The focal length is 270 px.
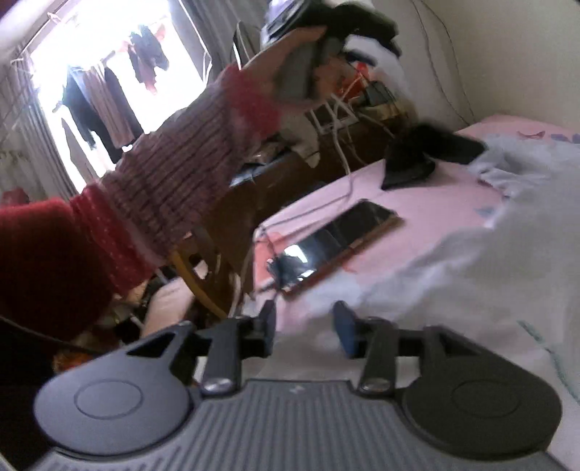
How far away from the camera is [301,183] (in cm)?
67.4

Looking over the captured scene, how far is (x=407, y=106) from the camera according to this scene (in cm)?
59.1

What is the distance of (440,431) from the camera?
0.04 meters

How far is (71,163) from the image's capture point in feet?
4.85

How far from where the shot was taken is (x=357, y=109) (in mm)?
665

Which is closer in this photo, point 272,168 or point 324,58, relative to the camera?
point 324,58

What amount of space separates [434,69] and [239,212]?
0.63 metres

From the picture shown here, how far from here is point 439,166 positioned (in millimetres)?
428

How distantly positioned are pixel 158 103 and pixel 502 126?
192.0 centimetres

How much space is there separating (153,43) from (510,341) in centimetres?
217.3

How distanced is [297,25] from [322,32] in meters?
0.03

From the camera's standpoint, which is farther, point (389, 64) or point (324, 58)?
point (389, 64)

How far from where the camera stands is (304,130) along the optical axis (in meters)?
0.60

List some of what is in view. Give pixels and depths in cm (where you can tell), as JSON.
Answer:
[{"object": "phone", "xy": [341, 243]}, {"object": "black garment", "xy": [421, 156], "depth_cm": 42.7}, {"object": "pink bedsheet", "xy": [428, 214]}]

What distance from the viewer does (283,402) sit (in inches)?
1.99

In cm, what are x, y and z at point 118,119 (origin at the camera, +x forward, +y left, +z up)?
(141.0, 123.0, 84.3)

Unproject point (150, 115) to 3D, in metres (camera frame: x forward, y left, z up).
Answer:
(1.524, 1.026, 0.885)

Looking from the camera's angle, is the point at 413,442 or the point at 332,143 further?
the point at 332,143
